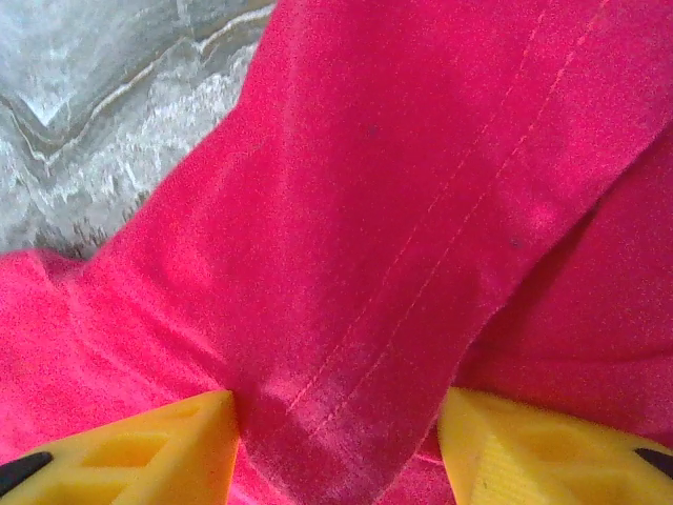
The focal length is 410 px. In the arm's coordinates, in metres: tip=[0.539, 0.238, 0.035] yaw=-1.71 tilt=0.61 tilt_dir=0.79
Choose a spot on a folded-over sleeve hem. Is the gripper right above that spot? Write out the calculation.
Folded-over sleeve hem: at (421, 274)
Where the gripper would land: (342, 408)
Error right in the picture ≈ 0.019 m
Error up in the picture ≈ 0.032 m
Picture right, in the arm's axes = (cos(yaw), sin(yaw)) = (cos(-1.71), sin(-1.71)) = (-0.139, -0.990)
Picture up, in the arm's axes = (-sin(yaw), cos(yaw)) = (0.990, -0.139)
Move = error right × picture right + error up × picture up = 0.019 × (-0.139, -0.990) + 0.032 × (0.990, -0.139) = (0.029, -0.023) m
Target = tip + move = (0.539, 0.238) + (0.029, -0.023) = (0.568, 0.215) m
Length of the move = √(0.029² + (-0.023)²) = 0.037 m
Lined up (within 0.02 m)? 0.037 ≥ 0.02, so no
